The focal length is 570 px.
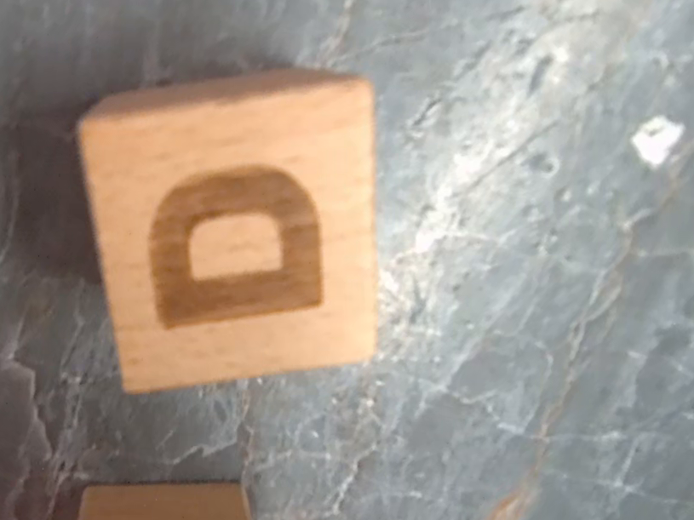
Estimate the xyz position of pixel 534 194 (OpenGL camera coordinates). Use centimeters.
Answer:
(2.8, 1.0, -10.5)

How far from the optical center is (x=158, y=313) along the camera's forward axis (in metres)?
0.061

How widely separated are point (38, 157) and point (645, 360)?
0.362 feet

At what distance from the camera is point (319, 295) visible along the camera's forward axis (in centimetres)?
6.6

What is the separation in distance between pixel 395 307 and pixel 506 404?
0.096 ft

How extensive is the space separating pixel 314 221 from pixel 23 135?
0.157 ft

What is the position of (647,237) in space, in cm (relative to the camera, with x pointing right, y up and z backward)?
(4.7, 0.3, -11.4)

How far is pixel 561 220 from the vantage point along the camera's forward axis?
0.355 feet

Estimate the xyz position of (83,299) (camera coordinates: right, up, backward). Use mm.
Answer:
(-43, -6, -87)

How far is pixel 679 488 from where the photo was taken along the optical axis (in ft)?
0.442

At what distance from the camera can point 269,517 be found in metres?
0.111

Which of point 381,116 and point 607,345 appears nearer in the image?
point 381,116

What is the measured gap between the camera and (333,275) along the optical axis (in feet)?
0.217

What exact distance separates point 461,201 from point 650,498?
7.3 centimetres

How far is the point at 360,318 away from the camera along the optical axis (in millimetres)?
69

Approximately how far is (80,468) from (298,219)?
6.7 cm

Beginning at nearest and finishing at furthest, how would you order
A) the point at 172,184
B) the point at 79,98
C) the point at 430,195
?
the point at 172,184 < the point at 79,98 < the point at 430,195

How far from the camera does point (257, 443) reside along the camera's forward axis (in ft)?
0.345

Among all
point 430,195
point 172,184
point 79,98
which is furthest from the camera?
point 430,195

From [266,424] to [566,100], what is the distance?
6.9 centimetres

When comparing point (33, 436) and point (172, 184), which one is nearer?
point (172, 184)

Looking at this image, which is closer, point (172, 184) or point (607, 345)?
point (172, 184)

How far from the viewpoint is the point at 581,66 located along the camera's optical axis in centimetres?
10.1
